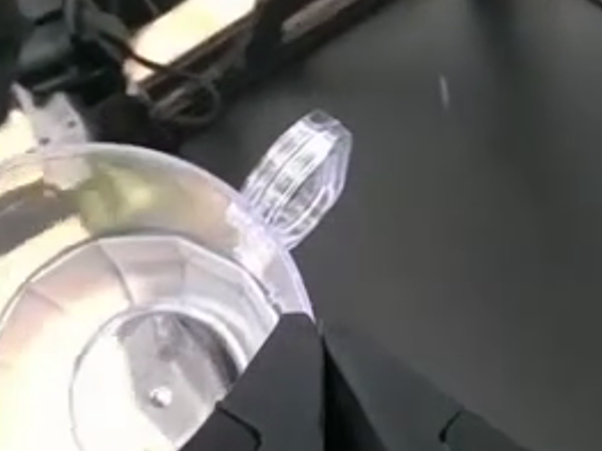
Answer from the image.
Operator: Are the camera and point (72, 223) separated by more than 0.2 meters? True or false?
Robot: false
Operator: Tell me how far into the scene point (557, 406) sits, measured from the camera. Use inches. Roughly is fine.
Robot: In camera coordinates, point (557, 406) has a depth of 16 inches.
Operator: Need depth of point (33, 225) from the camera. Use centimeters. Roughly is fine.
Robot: Point (33, 225) appears at a camera distance of 14 centimeters.
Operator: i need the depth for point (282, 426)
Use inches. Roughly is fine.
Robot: From the lens, point (282, 426) is about 3 inches away.
